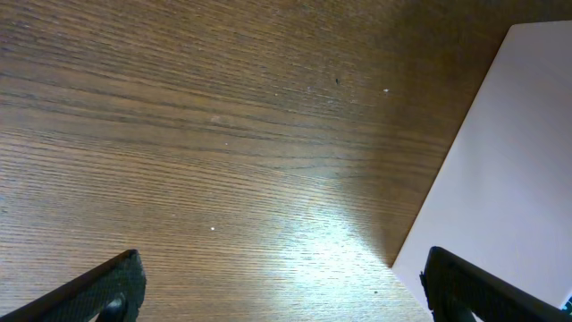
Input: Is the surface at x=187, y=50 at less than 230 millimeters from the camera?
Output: Yep
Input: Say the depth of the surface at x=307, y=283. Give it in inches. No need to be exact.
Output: 8
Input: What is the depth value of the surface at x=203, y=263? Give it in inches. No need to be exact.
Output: 7
